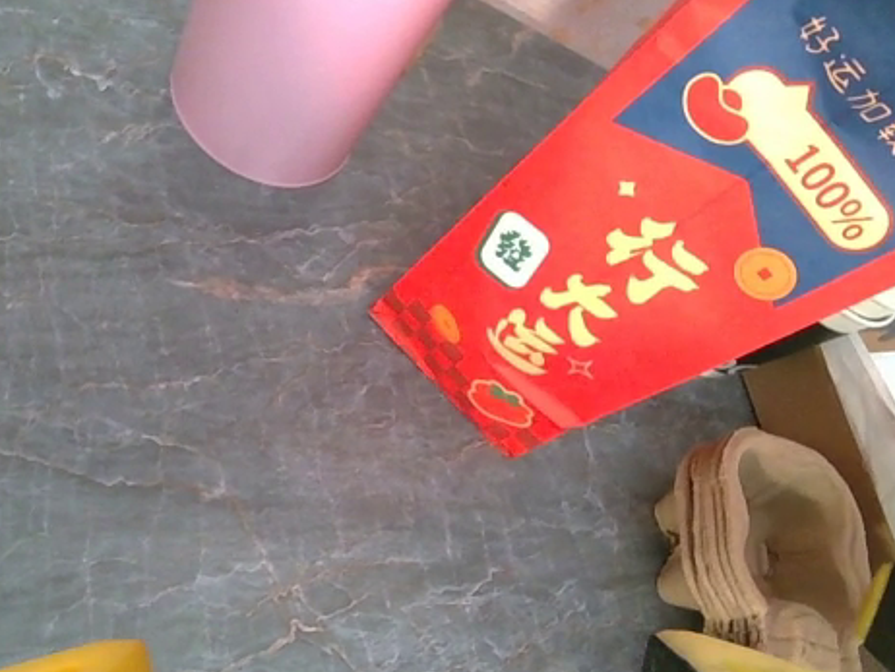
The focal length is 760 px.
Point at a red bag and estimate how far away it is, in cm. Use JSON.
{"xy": [795, 148], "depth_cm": 23.3}
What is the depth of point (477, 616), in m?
0.36
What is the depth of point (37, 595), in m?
0.28
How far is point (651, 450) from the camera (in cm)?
45.9
